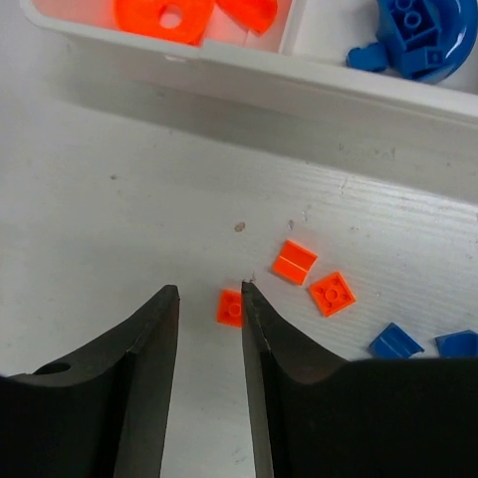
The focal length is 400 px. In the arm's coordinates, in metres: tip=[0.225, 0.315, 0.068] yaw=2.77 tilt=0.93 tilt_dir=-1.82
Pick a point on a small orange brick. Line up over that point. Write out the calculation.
Small orange brick: pixel (331, 293)
Spot straight below the gripper: (228, 285)
Gap right in the image ~ 0.049 m
Gap up in the image ~ -0.004 m
Image right, in the arm's axes = (cos(yaw), sin(yaw)) = (cos(2.77), sin(2.77)) = (-0.932, 0.363)
Image up, in the arm's axes = (-sin(yaw), cos(yaw)) = (-0.363, -0.932)
Move = gap right * image right + gap up * image up = 0.049 * (-0.932, 0.363) + (-0.004) * (-0.363, -0.932) = (-0.044, 0.022) m
Target = tip + move = (0.225, 0.315) + (-0.044, 0.022) = (0.181, 0.337) m
Distance to move = sqrt((-0.044)**2 + 0.022**2) = 0.049 m
Already lined up (within 0.02 m)? 0.049 >= 0.02, so no
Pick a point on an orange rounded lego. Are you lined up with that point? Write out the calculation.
Orange rounded lego: pixel (137, 17)
Spot straight below the gripper: (228, 285)
Gap right in the image ~ -0.035 m
Gap up in the image ~ 0.124 m
Image right, in the arm's axes = (cos(yaw), sin(yaw)) = (cos(2.77), sin(2.77)) = (-0.932, 0.363)
Image up, in the arm's axes = (-sin(yaw), cos(yaw)) = (-0.363, -0.932)
Move = gap right * image right + gap up * image up = -0.035 * (-0.932, 0.363) + 0.124 * (-0.363, -0.932) = (-0.012, -0.128) m
Target = tip + move = (0.225, 0.315) + (-0.012, -0.128) = (0.213, 0.187) m
Distance to move = sqrt((-0.012)**2 + (-0.128)**2) = 0.129 m
Lined up (within 0.02 m)? 0.129 >= 0.02, so no
